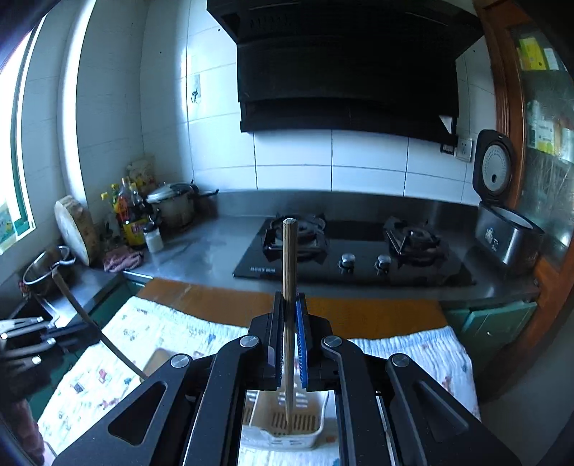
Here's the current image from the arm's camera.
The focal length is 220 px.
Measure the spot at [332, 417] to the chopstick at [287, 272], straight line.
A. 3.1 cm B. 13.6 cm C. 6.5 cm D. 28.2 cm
D. 28.2 cm
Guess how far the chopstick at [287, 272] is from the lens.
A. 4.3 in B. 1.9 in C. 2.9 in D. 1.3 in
A. 4.3 in
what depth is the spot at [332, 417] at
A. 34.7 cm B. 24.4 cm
B. 24.4 cm
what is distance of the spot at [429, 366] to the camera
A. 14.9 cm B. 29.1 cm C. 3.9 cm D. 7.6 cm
B. 29.1 cm
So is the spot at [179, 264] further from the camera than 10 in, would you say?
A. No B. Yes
B. Yes
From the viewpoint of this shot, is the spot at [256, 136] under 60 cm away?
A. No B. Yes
A. No
